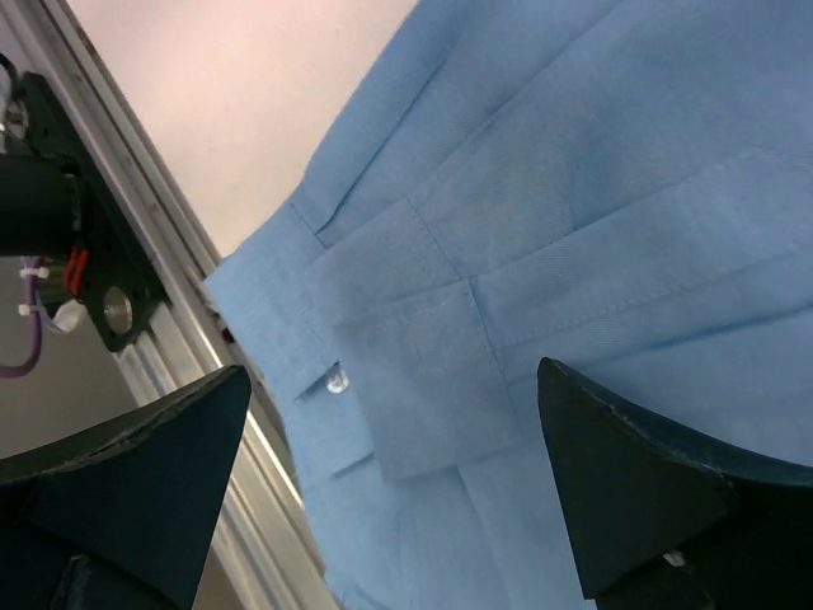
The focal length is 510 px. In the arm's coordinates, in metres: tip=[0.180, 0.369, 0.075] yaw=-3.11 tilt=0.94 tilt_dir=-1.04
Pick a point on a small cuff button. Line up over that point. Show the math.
Small cuff button: at (334, 379)
Where the gripper would land: (463, 349)
Error right in the image ≈ -0.064 m
Error up in the image ≈ -0.018 m
Image right, in the arm's axes = (cos(yaw), sin(yaw)) = (cos(-3.11), sin(-3.11)) = (-1.000, -0.032)
Image up, in the arm's axes = (-sin(yaw), cos(yaw)) = (0.032, -1.000)
Move = error right · image right + error up · image up = -0.064 · (-1.000, -0.032) + (-0.018) · (0.032, -1.000) = (0.063, 0.020) m
New position = tip + move = (0.180, 0.369) + (0.063, 0.020) = (0.243, 0.389) m
Distance to move = √(0.063² + 0.020²) = 0.066 m
Lined up before moving (within 0.02 m)? 0.066 ≥ 0.02, so no
